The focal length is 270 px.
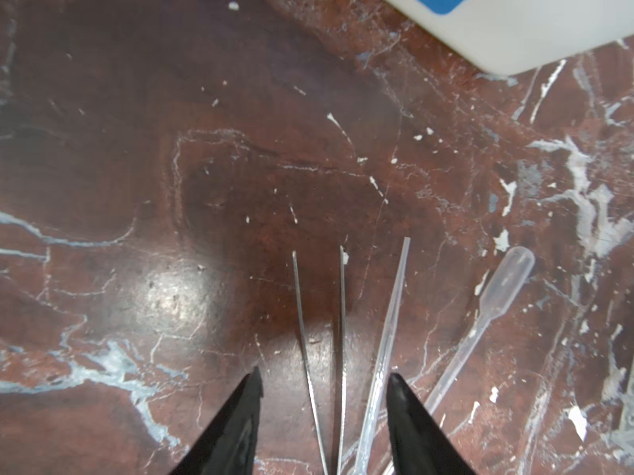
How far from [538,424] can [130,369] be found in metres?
0.221

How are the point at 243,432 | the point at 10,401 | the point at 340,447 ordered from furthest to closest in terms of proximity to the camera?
the point at 340,447, the point at 10,401, the point at 243,432

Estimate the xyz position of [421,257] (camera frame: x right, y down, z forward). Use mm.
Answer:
(49, 9, 125)

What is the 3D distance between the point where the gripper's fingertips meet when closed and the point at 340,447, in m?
0.060

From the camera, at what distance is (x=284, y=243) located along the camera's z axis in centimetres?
11.2

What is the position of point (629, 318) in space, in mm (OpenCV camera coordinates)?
(193, 47, 161)

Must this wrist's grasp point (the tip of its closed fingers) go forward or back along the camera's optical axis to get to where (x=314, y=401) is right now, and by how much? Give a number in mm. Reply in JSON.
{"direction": "forward", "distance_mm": 31}

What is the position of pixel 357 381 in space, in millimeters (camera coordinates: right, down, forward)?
(20, 65, 128)

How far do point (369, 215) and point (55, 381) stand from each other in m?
0.136

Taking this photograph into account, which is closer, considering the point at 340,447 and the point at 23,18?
the point at 23,18

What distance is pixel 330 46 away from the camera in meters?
0.104

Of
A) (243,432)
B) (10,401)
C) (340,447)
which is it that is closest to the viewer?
(243,432)

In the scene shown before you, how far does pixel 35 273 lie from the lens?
0.096m

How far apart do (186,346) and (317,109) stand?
10.4 centimetres

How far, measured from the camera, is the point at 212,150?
0.331 ft

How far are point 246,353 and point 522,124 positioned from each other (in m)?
0.162

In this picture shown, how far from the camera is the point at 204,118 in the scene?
0.325 feet

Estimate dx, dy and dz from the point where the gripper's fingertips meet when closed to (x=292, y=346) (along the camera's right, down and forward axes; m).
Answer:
(-0.012, -0.005, 0.025)

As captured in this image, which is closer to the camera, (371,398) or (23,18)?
(23,18)

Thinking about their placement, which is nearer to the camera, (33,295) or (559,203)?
(33,295)

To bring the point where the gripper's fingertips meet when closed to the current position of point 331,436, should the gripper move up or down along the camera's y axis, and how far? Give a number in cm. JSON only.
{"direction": "down", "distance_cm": 4.0}

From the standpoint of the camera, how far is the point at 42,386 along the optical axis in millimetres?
101

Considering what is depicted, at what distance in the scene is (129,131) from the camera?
9.5 cm

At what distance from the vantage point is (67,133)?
9.1cm

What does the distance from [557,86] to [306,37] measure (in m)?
0.123

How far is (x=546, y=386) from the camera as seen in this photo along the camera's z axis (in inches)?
6.11

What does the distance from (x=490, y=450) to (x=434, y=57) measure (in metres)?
0.199
